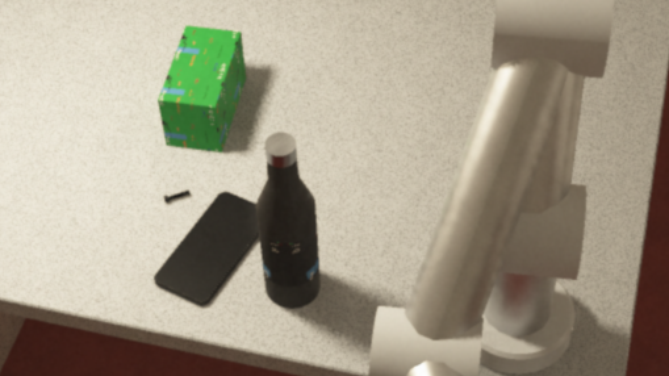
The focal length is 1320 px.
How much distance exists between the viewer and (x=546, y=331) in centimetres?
133.8

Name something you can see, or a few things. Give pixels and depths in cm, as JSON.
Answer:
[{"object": "bottle", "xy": [287, 228], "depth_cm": 129.9}, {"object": "phone", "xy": [210, 250], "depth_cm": 144.8}, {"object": "box", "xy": [203, 88], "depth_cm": 150.7}]

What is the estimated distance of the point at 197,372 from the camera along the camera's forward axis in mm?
2060

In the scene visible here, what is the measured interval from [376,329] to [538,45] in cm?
29.4

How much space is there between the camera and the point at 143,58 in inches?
65.12

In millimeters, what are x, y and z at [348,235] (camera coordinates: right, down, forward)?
(16, 53, 1467)

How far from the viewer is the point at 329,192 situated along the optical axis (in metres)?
1.507

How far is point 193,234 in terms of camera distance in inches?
57.60

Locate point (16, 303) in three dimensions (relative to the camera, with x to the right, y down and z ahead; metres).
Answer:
(-0.345, 0.125, 1.422)

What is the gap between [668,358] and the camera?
2.056 metres

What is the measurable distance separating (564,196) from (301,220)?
258 millimetres

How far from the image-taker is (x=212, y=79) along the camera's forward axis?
1516 mm

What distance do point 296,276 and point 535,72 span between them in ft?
1.164

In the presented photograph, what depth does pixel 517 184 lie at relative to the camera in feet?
3.862
